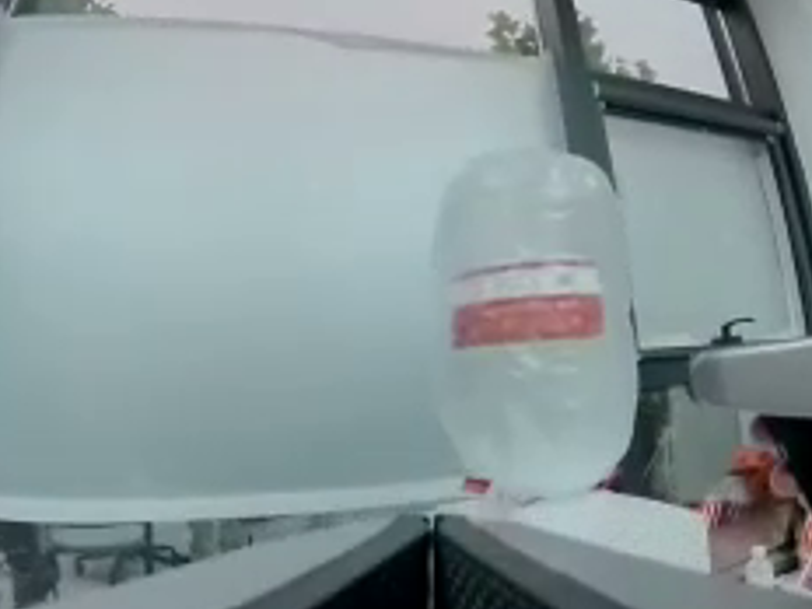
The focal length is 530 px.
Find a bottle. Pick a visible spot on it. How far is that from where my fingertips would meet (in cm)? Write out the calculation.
Where the fingertips would meet: at (452, 505), depth ≈ 11.0 cm
Bottle: at (530, 243), depth ≈ 65.0 cm
Ahead = object depth - fingertip depth = 65.0 - 11.0 = 54.0 cm
Right of the fingertips ≈ 13.4 cm
Down from the fingertips ≈ -7.7 cm
Straight-line distance = sqrt(ahead^2 + right^2 + down^2) = sqrt(54.0^2 + 13.4^2 + (-7.7)^2) = 56.2 cm
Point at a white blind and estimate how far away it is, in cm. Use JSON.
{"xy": [180, 292], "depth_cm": 116.1}
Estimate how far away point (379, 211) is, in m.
1.32
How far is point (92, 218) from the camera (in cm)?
115.1
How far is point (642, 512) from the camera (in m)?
0.56
